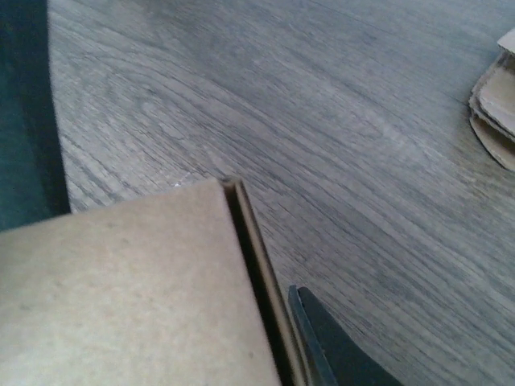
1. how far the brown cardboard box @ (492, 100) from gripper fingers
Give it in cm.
About 21.9 cm straight-line.
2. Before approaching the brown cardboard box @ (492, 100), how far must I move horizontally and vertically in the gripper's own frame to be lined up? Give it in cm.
The gripper should go 15.7 cm right and 3.9 cm up.
